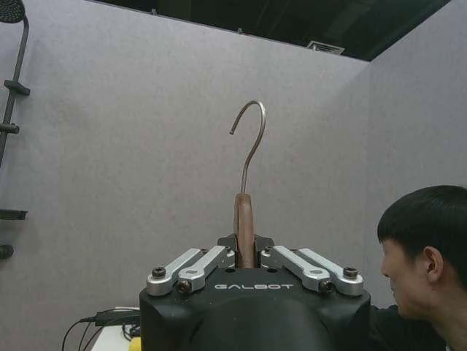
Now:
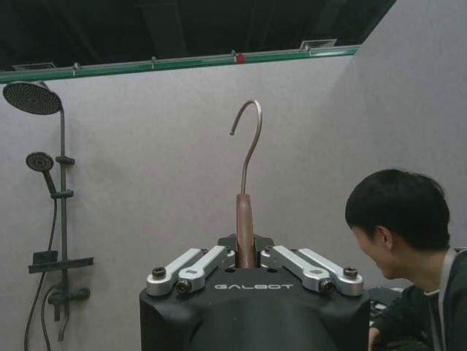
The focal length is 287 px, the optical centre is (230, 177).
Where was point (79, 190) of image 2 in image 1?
[28, 128]
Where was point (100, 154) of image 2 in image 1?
[64, 93]
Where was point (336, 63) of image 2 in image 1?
[350, 66]
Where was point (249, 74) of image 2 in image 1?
[258, 51]
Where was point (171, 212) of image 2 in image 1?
[133, 180]
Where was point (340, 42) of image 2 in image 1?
[347, 53]
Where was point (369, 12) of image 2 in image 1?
[381, 32]
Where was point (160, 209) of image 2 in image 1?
[122, 174]
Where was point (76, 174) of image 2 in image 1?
[27, 108]
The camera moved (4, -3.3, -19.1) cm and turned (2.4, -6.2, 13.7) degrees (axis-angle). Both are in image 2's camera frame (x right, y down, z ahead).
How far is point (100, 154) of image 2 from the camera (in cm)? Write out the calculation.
Match in image 1: (64, 93)
Lens distortion: small
Corrected for the turn = (64, 93) rotated by (-2.4, 6.2, -13.7) degrees = (92, 145)
Parallax in y = 145 - 154 = -9 px, too small to triangulate
Depth by eye ≈ 163.5 cm
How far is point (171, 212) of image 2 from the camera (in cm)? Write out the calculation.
Match in image 1: (133, 180)
Lens distortion: small
Corrected for the turn = (133, 180) rotated by (-2.4, 6.2, -13.7) degrees = (171, 210)
Parallax in y = 210 - 212 = -2 px, too small to triangulate
Depth by eye ≈ 159.6 cm
